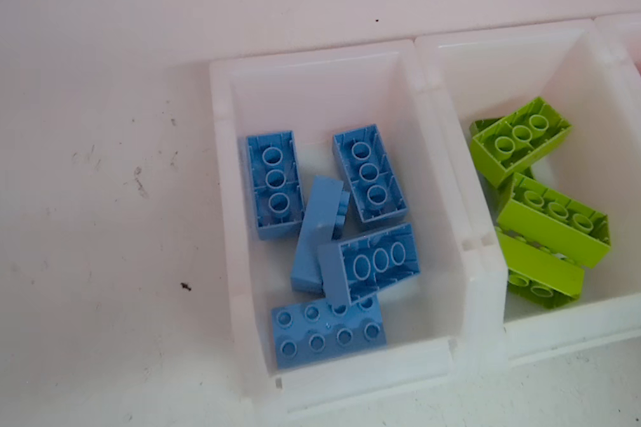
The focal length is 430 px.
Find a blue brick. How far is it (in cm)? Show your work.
Pixel: (364, 264)
Edges: (361, 235), (376, 291)
Apparent size = √((376 − 361)² + (291 − 235)²) = 58 px
Physical size ≈ 3.2 cm
Distance = focal length × physical size ÷ apparent size = 430 × 3.2 ÷ 58 = 23.7 cm
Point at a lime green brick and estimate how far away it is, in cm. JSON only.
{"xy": [546, 280], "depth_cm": 25.5}
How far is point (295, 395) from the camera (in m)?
0.217
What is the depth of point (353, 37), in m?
0.360
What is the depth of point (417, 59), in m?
0.253
